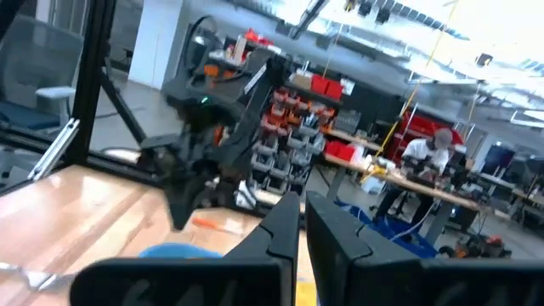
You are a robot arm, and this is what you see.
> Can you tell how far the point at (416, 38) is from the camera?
4.34m
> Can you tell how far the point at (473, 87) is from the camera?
4.66m
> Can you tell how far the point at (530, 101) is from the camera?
4.57m
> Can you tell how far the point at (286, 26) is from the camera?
4.56m
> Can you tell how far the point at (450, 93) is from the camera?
4.72m
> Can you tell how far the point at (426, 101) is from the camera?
4.78m
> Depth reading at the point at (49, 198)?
0.51m
